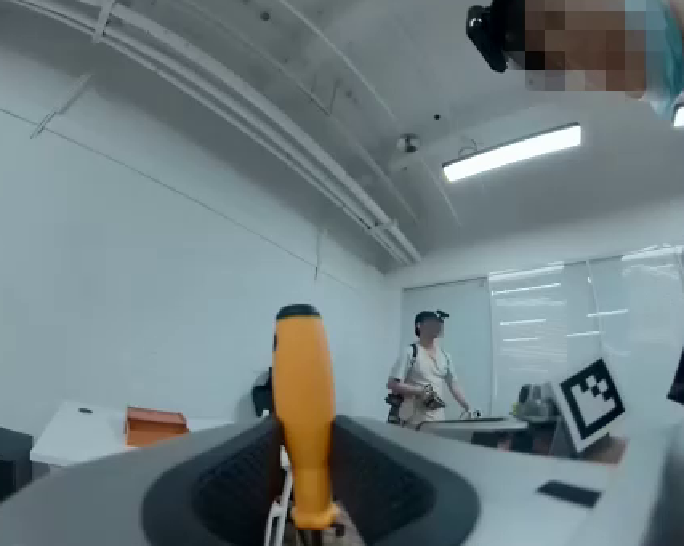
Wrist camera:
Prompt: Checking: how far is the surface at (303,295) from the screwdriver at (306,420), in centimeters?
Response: 213

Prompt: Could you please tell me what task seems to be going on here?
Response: Gripping a handheld tool

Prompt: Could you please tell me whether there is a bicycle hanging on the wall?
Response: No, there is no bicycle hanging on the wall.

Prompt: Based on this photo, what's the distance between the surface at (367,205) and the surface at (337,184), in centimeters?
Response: 37

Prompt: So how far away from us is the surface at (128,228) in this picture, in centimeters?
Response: 113

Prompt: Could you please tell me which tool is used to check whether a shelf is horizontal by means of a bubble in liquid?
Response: A spirit level

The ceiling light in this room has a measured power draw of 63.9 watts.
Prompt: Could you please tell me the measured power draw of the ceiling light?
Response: 63.9 watts

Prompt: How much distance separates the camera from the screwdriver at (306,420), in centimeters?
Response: 9

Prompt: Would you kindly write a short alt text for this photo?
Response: A gripper holds an orange-handled tool in a white room while a person stands by a table in the background.

